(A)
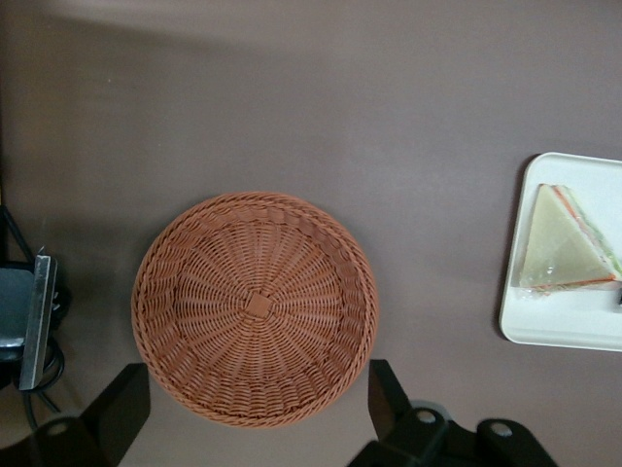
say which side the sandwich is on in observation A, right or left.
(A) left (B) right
B
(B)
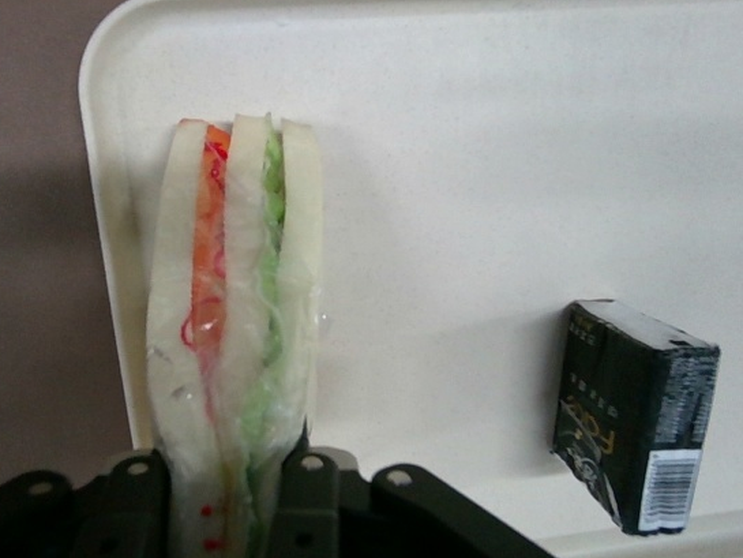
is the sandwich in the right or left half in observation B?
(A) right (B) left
B
